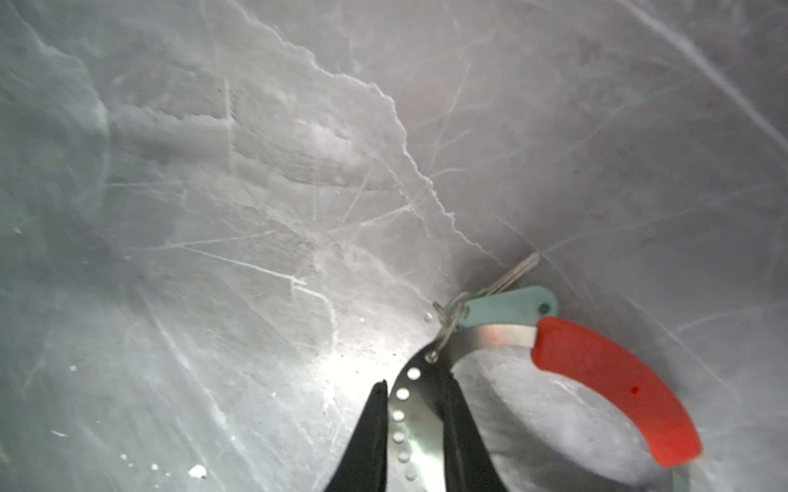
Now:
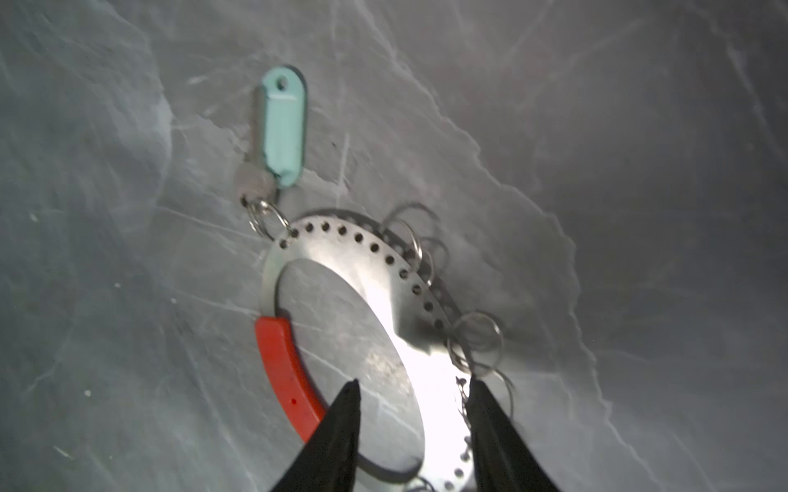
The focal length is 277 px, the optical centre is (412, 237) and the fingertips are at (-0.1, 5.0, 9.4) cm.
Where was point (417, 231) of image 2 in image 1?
[287, 132]
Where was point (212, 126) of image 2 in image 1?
[135, 108]
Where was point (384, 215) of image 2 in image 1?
[262, 128]
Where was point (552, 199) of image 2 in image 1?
[370, 72]
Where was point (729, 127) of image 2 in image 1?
out of view
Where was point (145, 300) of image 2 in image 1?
[107, 266]
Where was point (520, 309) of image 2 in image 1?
[370, 163]
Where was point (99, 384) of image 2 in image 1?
[79, 354]
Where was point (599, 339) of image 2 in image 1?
[430, 165]
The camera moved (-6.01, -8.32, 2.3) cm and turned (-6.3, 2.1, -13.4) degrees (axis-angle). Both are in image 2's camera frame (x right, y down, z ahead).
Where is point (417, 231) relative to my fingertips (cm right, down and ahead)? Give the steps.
Same point in image 1: (287, 132)
Lens distortion: small
With the camera's turn undone = (287, 132) rotated by (6.3, -2.1, 13.4) degrees = (301, 64)
Shift in y = 64 - 231 = -167 px
Pixels from centre = 64 - 237 = -173 px
Depth = (focal length * move down - pixels from centre * move ahead) / shift = (277 * (-8.32) - (-173) * 2.3) / (-167) = (-2304.64 - (-397.9)) / (-167) = -1906.74 / (-167) = 11.4 cm
Right of the camera = (x - centre x) * depth / focal length = (417 - 412) * 11.4 / 277 = 0.2 cm
Down from the camera = (y - centre y) * depth / focal length = (231 - 237) * 11.4 / 277 = -0.2 cm
From the fingertips = (right, down, depth) - fingertips = (0.2, -0.2, 11.4) - (-0.1, 5.0, 9.4) = (0.3, -5.2, 2.0) cm
Between the fingers? no
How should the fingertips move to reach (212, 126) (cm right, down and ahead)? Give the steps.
Same point in image 1: (135, 108)
Lens distortion: small
With the camera's turn undone = (135, 108) rotated by (6.3, -2.1, 13.4) degrees = (138, -8)
Shift in y = -8 - 126 = -134 px
Pixels from centre = -8 - 237 = -245 px
Depth = (focal length * move down - pixels from centre * move ahead) / shift = (277 * (-8.32) - (-245) * 2.3) / (-134) = (-2304.64 - (-563.5)) / (-134) = -1741.14 / (-134) = 13.0 cm
Right of the camera: about -9.5 cm
Down from the camera: about -4.9 cm
From the fingertips = (right, down, depth) - fingertips = (-9.5, -4.9, 13.0) - (-0.1, 5.0, 9.4) = (-9.4, -9.9, 3.6) cm
Between the fingers? no
